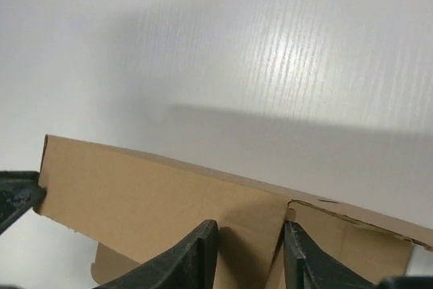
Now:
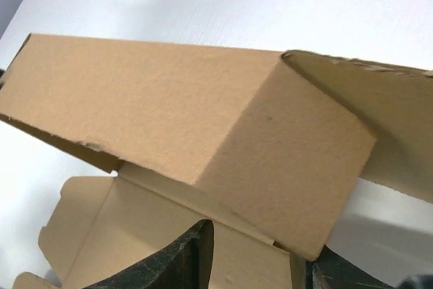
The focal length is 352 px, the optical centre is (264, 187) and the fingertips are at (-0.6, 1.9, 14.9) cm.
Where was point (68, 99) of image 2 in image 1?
[115, 217]
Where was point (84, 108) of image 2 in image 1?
[134, 230]
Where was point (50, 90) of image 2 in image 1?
[94, 205]
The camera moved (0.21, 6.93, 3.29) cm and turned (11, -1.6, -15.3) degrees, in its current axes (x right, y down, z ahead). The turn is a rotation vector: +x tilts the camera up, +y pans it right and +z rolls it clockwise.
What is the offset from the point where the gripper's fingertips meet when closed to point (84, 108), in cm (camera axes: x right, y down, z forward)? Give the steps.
Match in image 1: (134, 230)
Lens distortion: small
Without the rotation = (134, 230) rotated by (-11, 1.6, 15.3) degrees = (125, 263)
Shift in y = 263 − 108 = 155 px
Pixels from centre = 263 − 187 = 76 px
Depth = (focal length × move down − pixels from centre × move ahead) ÷ shift = (352 × 6.93 − 76 × 3.29) ÷ 155 = (2439.36 − 250.04) ÷ 155 = 2189.32 ÷ 155 = 14.1 cm
Right of the camera = (x − centre x) × depth ÷ focal length = (84 − 264) × 14.1 ÷ 352 = -7.2 cm
Down from the camera = (y − centre y) × depth ÷ focal length = (108 − 187) × 14.1 ÷ 352 = -3.2 cm
Offset = (right, down, depth) − fingertips = (-7.2, -3.2, 14.1) − (-0.6, 1.9, 14.9) = (-6.6, -5.1, -0.8) cm
Would the fingertips close on that exact spot? no
